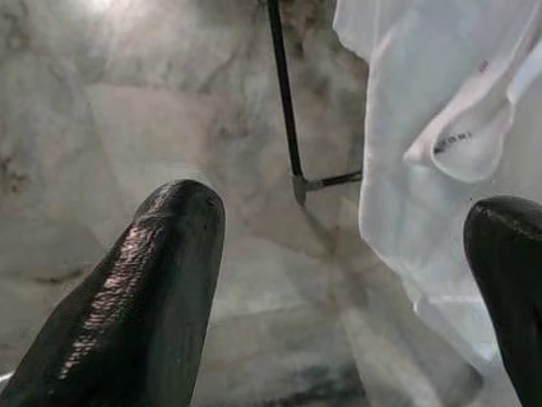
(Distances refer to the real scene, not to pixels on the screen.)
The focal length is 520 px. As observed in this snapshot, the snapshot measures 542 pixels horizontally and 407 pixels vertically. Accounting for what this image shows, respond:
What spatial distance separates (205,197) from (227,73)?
1.141 m

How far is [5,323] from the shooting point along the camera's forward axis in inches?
35.35

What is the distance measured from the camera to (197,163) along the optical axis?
1.039 metres

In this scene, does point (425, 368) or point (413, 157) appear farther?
point (425, 368)

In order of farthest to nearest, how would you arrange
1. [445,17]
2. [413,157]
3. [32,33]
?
1. [32,33]
2. [413,157]
3. [445,17]

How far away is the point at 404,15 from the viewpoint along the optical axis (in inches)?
14.50

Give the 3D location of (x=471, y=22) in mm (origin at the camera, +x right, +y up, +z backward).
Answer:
(138, 125, -343)

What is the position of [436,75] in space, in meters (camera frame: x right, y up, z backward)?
(0.126, 0.097, -0.383)

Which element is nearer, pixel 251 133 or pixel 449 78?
pixel 449 78

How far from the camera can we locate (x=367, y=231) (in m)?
0.553

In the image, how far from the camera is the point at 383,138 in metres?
0.450

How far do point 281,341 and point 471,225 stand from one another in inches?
29.99

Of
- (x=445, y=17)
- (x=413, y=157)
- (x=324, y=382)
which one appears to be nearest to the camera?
(x=445, y=17)

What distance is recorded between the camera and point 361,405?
2.514 ft

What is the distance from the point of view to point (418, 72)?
38.8cm

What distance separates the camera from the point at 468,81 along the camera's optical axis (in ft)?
1.204

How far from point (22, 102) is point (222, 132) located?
1.520 feet

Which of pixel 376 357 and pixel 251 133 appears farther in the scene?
pixel 251 133

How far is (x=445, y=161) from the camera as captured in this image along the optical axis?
0.388 m

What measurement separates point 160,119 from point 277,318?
51.6 cm

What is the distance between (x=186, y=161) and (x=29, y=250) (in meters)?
0.319

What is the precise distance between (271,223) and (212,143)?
0.232 m

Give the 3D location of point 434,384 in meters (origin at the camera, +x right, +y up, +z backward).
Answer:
(0.245, -0.272, -0.773)
